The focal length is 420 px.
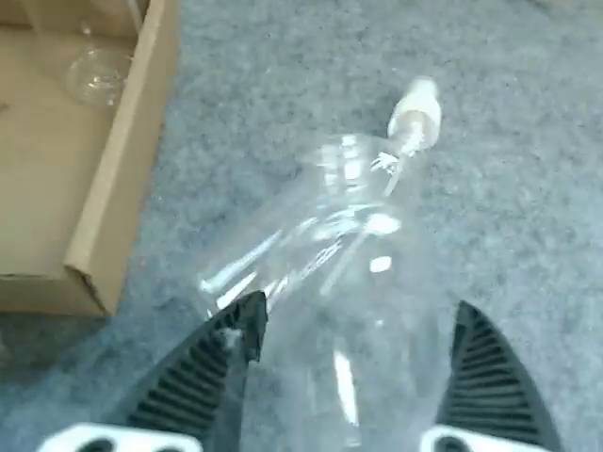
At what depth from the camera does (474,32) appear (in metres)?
0.267

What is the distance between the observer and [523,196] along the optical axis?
0.673 ft

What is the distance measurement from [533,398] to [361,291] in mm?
85

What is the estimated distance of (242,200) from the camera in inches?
7.17

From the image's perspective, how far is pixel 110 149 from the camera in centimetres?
13.5

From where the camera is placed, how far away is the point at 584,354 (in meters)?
0.170

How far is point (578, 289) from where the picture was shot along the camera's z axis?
184mm

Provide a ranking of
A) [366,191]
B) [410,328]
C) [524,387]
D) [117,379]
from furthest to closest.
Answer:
1. [366,191]
2. [410,328]
3. [117,379]
4. [524,387]

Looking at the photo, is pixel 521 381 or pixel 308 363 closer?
pixel 521 381

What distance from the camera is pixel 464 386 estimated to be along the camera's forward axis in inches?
3.55

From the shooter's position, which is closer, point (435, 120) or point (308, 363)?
point (308, 363)

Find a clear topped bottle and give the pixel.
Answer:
(339, 255)

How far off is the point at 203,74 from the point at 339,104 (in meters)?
0.071

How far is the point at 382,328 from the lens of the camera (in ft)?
0.535

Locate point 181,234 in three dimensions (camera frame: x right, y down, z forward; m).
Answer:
(-0.052, 0.003, 0.171)

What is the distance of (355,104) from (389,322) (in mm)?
115

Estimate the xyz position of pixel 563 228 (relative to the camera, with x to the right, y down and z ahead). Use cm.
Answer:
(11.7, 0.1, 19.9)

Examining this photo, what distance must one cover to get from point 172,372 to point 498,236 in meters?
0.154
